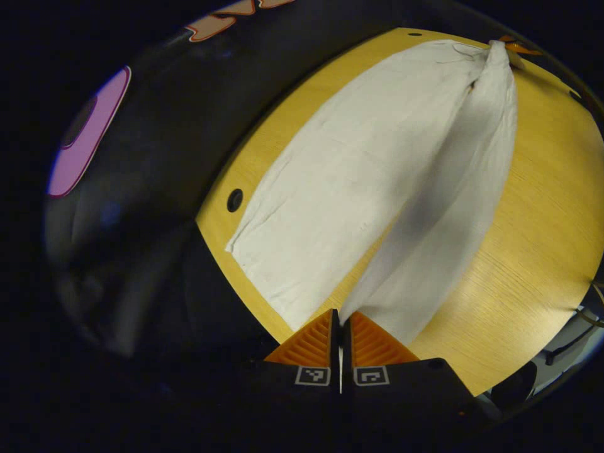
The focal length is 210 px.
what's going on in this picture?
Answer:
a gripper with orange fingers is holding the edge of a white piece of fabric that's spread over a yellowish wooden surface, with another orange tip at the fabric's far end.
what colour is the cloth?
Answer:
white
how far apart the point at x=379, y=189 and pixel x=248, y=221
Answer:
Approx. 8.4 inches.
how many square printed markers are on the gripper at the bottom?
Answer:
two
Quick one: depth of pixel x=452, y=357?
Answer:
Approx. 5.0 inches.
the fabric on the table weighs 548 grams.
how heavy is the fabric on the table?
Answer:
548 grams
